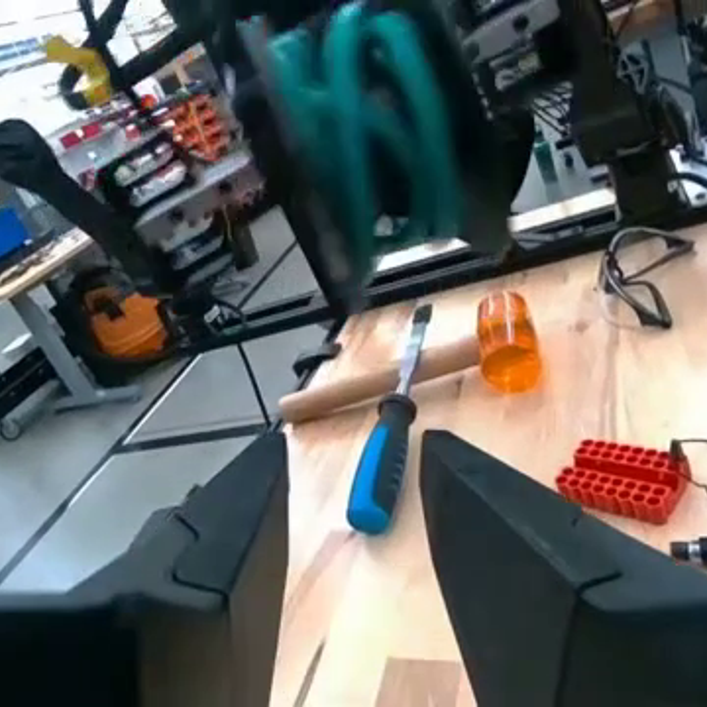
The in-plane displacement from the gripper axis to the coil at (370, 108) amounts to 0.01m to the right and 0.06m up.
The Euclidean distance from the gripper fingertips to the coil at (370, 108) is 0.08m.
